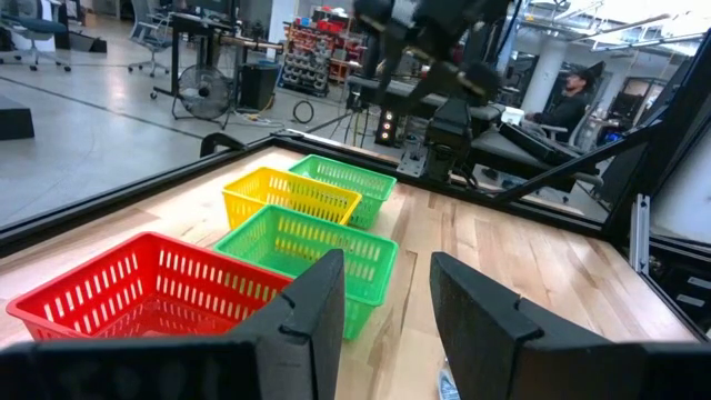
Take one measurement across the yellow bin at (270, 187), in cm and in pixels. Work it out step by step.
Actual size ≈ 19.4 cm
Edges: (225, 198), (359, 193)
Size in pixels = √((359 − 225)² + (198 − 193)²) = 134 px
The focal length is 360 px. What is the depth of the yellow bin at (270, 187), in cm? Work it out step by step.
Depth = focal length × actual size ÷ size in pixels = 360 × 19.4 ÷ 134 = 52.1 cm
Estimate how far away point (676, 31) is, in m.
3.65
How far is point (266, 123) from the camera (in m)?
3.75
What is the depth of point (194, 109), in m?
3.64
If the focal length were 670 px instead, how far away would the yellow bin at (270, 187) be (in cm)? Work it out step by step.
Depth = focal length × actual size ÷ size in pixels = 670 × 19.4 ÷ 134 = 97.0 cm
